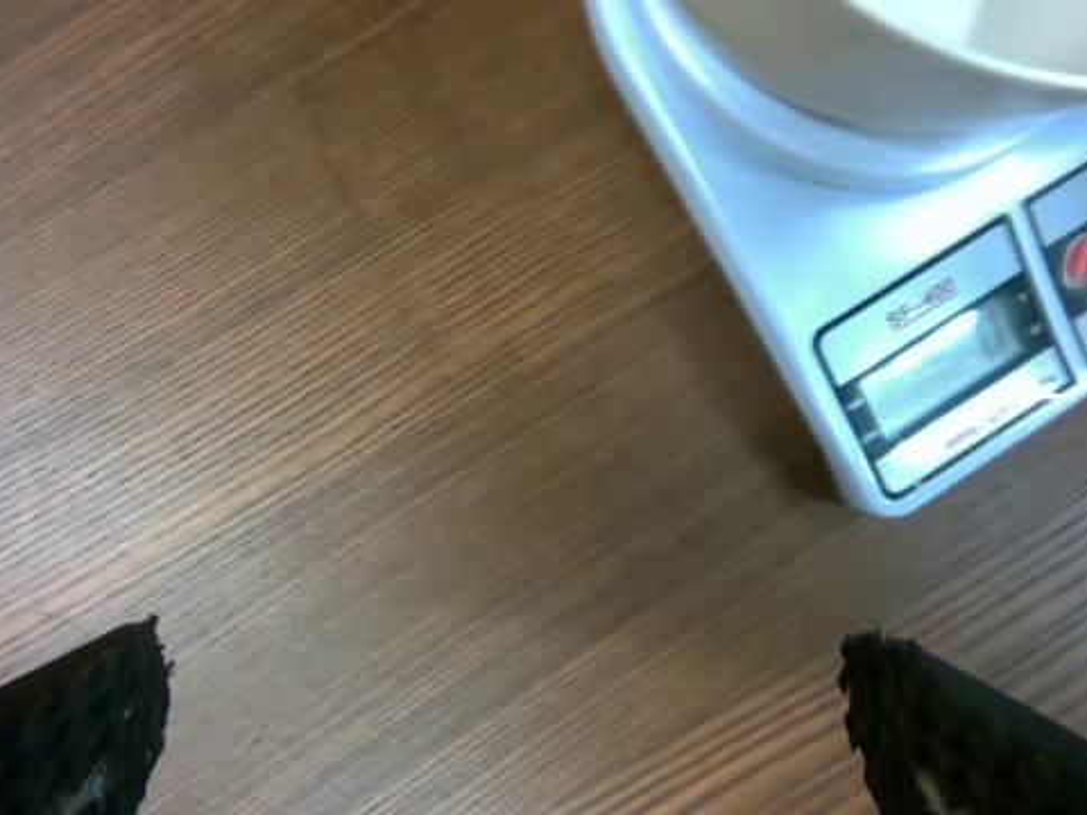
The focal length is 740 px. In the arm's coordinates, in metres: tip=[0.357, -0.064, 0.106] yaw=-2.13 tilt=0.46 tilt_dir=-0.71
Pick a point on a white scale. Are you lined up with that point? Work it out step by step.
White scale: at (959, 302)
Going straight down, the gripper lands at: (493, 524)
Gap right in the image: about 0.128 m
Gap up in the image: about 0.065 m
Image right, in the arm's axes = (cos(yaw), sin(yaw)) = (cos(-2.13), sin(-2.13)) = (-0.531, -0.848)
Image up, in the arm's axes = (-sin(yaw), cos(yaw)) = (0.848, -0.531)
Move = gap right * image right + gap up * image up = 0.128 * (-0.531, -0.848) + 0.065 * (0.848, -0.531) = (-0.013, -0.143) m
New position = tip + move = (0.357, -0.064) + (-0.013, -0.143) = (0.344, -0.207) m
Distance to move = sqrt((-0.013)^2 + (-0.143)^2) = 0.144 m
Lined up (within 0.02 m)? 0.144 >= 0.02, so no
